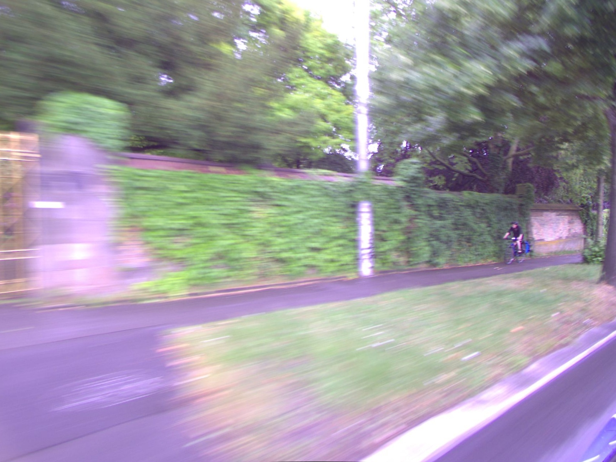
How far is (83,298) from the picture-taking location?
20.1 feet

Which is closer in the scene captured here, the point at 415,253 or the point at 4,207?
the point at 4,207

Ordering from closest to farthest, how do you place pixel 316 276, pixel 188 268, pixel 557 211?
1. pixel 188 268
2. pixel 316 276
3. pixel 557 211

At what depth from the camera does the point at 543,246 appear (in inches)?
723

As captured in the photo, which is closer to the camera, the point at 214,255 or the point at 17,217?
the point at 17,217

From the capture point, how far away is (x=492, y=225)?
1474 centimetres

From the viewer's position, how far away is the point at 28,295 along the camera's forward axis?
234 inches

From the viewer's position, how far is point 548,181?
81.3ft

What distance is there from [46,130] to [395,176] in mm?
8744

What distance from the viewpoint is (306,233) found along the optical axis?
8.93 metres

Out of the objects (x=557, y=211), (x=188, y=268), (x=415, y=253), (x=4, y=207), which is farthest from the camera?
(x=557, y=211)

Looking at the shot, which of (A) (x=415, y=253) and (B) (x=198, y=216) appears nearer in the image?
(B) (x=198, y=216)

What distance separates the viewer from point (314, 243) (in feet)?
29.8

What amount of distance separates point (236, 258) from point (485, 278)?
5.92 meters

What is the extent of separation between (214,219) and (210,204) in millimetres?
292

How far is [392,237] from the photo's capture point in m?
10.8

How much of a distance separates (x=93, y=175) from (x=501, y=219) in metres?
14.6

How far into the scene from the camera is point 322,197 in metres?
9.37

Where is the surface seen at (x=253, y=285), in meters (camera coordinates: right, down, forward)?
(-1.12, 1.08, 7.87)

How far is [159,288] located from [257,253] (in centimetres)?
217

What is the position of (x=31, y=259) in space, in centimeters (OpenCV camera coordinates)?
(-424, 43, 600)

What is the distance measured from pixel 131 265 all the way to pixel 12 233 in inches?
67.1

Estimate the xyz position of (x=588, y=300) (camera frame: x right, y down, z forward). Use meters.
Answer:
(4.79, 1.13, 6.39)
